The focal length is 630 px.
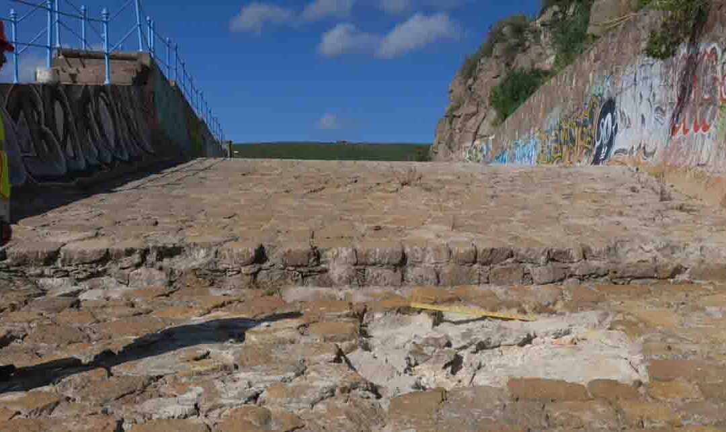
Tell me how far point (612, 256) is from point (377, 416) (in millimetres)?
3152

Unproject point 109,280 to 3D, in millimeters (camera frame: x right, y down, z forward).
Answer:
(-1980, 505, 4891)

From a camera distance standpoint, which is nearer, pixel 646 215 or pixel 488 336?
pixel 488 336

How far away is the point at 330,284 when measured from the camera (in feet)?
16.2

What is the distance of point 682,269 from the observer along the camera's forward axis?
5039 millimetres

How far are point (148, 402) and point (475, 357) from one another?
1739 millimetres

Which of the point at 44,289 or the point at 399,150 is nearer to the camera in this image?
the point at 44,289

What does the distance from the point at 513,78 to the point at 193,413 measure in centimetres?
2159

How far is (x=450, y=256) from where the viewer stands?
16.4 feet

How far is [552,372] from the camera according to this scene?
3.22 meters

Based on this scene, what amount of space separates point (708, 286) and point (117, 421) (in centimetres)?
438

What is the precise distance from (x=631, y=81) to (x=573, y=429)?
7.99 metres

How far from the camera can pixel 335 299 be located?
15.2 ft

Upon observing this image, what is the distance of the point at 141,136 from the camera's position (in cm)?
1024

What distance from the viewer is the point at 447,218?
6.25 meters

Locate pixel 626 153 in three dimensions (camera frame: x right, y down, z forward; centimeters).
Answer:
(388, -92, 920)

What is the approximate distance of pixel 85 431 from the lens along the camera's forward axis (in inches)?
98.7

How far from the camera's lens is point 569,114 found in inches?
499

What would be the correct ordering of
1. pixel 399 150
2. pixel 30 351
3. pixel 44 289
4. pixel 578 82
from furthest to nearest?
1. pixel 399 150
2. pixel 578 82
3. pixel 44 289
4. pixel 30 351

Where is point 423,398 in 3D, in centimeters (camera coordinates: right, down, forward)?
(28, 84, 289)

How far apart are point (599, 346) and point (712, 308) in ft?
4.29

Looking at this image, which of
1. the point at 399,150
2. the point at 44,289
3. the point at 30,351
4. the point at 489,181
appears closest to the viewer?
the point at 30,351

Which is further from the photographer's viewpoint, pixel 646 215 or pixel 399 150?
pixel 399 150
